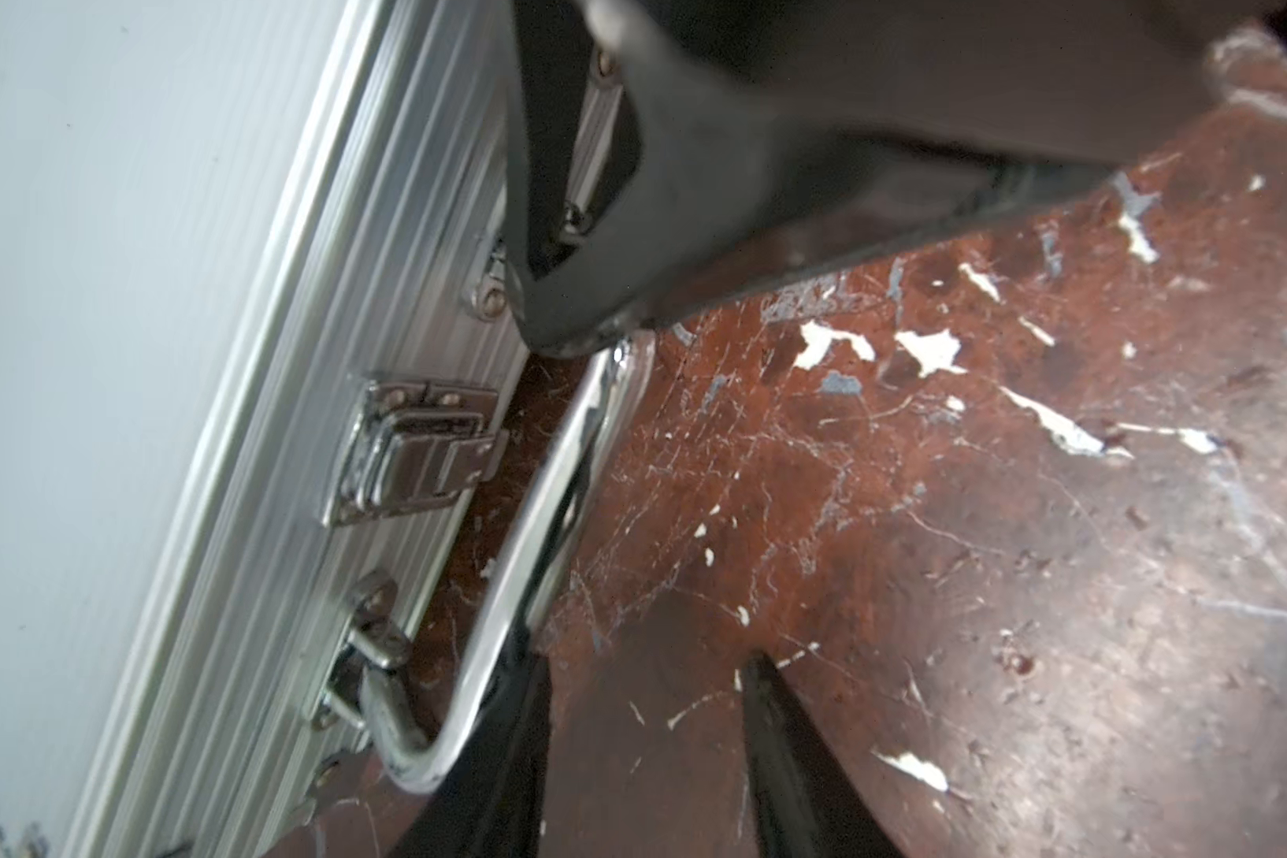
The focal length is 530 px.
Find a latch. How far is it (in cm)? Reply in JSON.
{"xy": [423, 449], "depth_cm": 10.2}
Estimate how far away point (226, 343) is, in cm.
8.8
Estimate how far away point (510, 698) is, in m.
0.081
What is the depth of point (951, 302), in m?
0.115
